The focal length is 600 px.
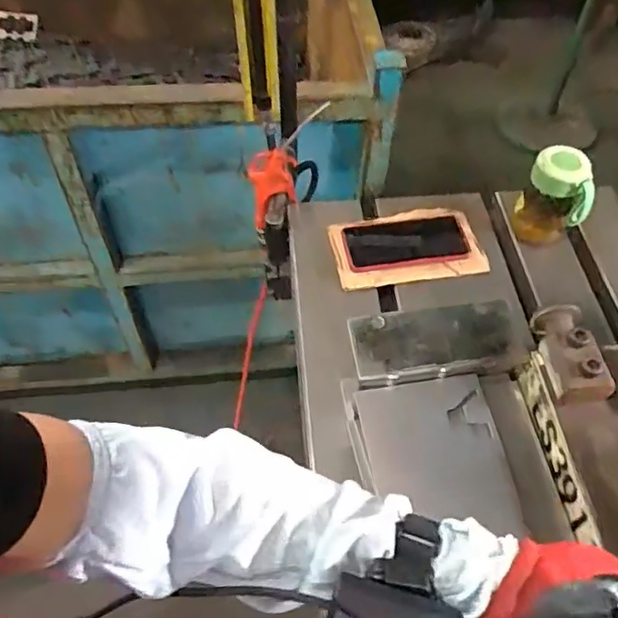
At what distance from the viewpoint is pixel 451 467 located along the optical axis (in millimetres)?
654

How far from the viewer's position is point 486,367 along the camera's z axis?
1.896 ft

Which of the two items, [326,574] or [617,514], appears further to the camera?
[617,514]

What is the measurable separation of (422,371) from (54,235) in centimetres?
98.8

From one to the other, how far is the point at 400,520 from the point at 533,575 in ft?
0.26

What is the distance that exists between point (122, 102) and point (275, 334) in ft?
2.87

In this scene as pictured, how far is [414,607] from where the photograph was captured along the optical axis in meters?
0.32

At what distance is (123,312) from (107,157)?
0.48 meters

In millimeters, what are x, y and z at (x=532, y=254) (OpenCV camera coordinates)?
(321, -78, 863)

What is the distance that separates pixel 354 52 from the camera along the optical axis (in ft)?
4.10

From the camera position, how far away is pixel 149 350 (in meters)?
1.67

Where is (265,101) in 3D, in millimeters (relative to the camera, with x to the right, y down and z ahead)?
(-61, -291, 842)

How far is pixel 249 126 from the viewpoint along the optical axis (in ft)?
3.76

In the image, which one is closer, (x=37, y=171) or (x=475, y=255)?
(x=475, y=255)

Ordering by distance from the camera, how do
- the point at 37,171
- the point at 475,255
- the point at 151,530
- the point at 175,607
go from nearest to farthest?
the point at 151,530 < the point at 475,255 < the point at 37,171 < the point at 175,607

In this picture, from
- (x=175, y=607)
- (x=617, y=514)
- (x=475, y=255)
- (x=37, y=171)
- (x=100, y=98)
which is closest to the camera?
(x=617, y=514)

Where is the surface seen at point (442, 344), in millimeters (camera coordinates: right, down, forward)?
(131, 35, 592)

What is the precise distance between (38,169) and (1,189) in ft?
0.34

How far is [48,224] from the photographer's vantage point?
126.0 centimetres

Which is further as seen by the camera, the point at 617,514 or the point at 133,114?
the point at 133,114

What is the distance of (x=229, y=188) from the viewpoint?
1.29 m

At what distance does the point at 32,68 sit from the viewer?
182.7 centimetres

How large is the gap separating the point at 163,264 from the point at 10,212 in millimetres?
328
